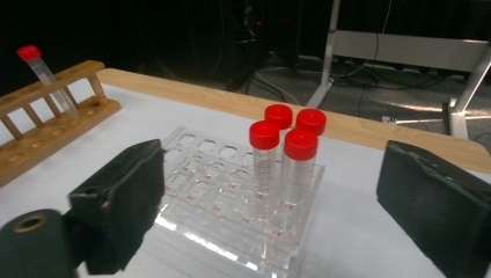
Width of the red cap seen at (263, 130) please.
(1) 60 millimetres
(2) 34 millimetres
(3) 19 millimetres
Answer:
(3) 19 millimetres
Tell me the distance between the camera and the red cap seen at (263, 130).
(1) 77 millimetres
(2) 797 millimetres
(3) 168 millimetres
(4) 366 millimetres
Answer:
(3) 168 millimetres
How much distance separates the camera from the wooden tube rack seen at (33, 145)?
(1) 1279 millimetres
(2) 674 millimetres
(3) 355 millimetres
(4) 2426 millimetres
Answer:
(3) 355 millimetres
